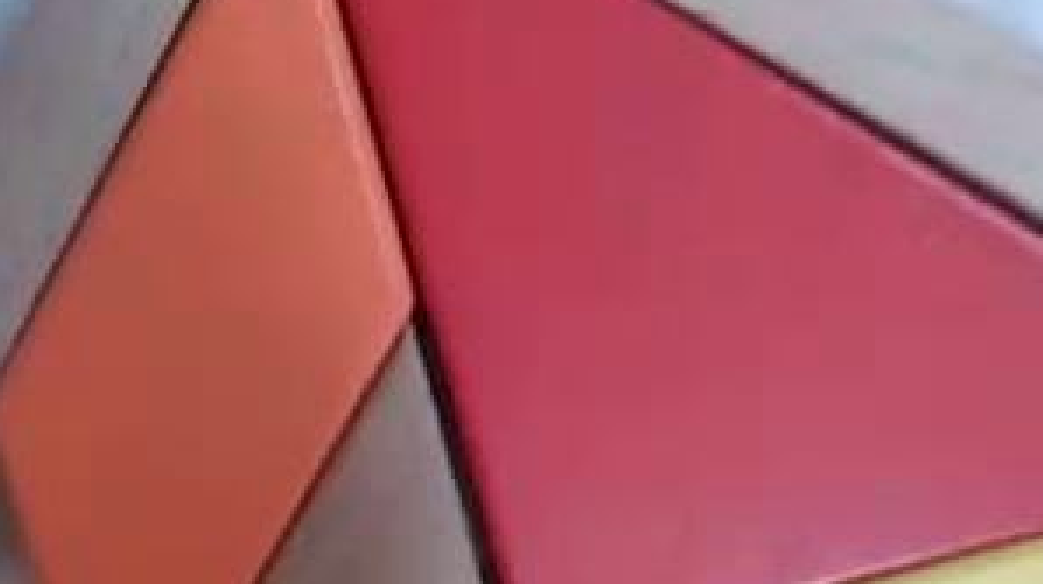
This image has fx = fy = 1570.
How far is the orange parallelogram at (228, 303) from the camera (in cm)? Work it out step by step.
True size ≈ 2.4 cm
Endpoints: (83, 227), (374, 380)
Size in the image = √((374 - 83)² + (380 - 227)²) = 329 px
Distance = focal length × true size / size in the image = 1570 × 2.4 / 329 = 11.5 cm
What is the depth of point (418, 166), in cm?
11.4
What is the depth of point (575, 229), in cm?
11.5
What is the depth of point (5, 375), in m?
0.119
